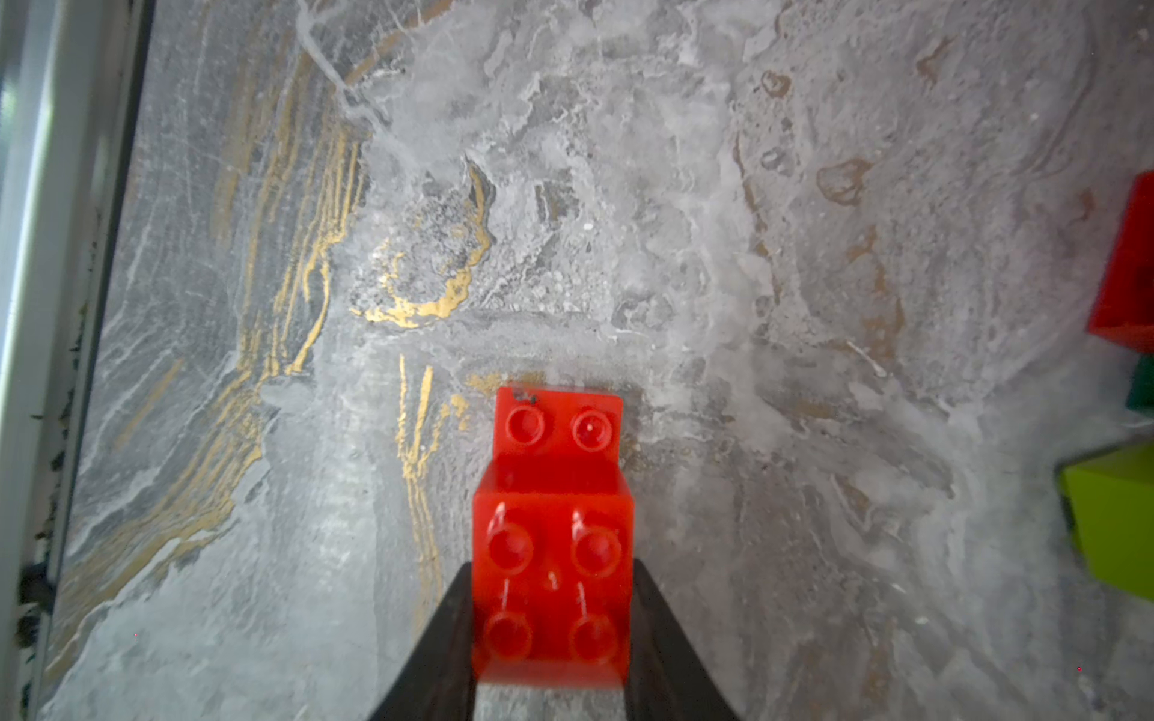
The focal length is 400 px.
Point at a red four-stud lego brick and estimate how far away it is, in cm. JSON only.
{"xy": [550, 501], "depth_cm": 8.1}
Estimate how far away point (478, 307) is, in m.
0.116
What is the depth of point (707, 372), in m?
0.118
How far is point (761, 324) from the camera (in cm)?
11.8
